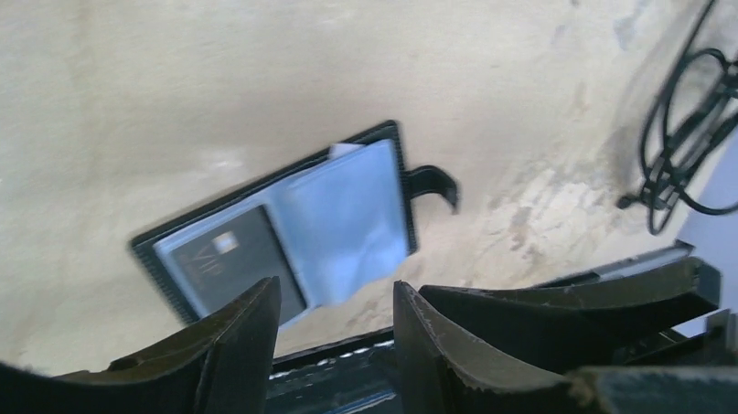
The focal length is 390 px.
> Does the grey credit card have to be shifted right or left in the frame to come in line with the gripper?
Right
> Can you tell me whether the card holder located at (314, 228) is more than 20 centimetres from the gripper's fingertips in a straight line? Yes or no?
No
